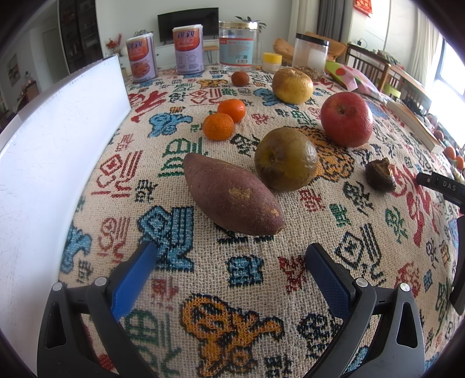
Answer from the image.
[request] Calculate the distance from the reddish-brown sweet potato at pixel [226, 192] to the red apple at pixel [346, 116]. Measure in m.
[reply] 0.156 m
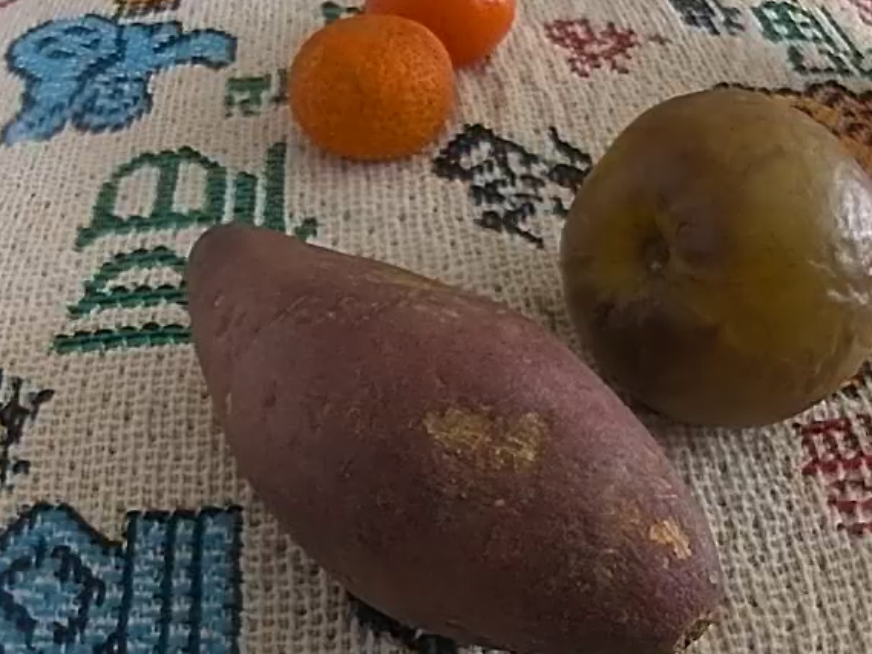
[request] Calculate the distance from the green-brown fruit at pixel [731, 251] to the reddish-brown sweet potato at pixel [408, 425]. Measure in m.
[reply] 0.049 m
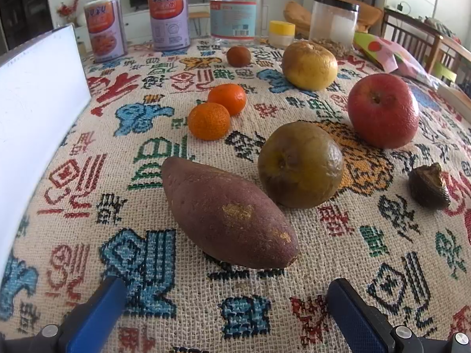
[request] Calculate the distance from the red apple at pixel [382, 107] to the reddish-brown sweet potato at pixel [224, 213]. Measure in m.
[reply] 0.155 m
